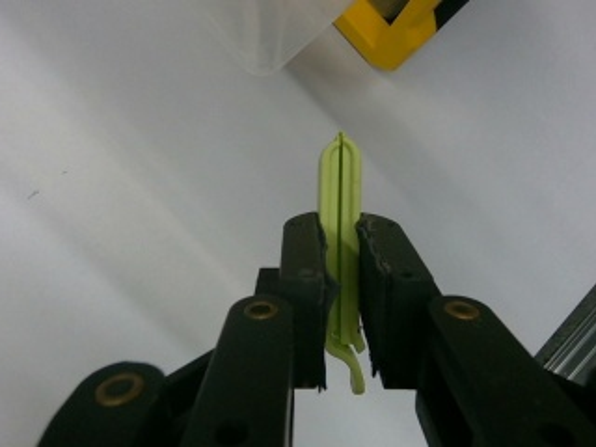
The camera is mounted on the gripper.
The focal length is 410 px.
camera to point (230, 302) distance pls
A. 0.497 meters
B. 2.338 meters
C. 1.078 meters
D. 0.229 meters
D.
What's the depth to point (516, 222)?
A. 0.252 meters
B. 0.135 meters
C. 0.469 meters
A.
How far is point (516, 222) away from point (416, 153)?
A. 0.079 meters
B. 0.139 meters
A.
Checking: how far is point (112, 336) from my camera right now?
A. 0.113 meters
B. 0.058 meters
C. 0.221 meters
C.
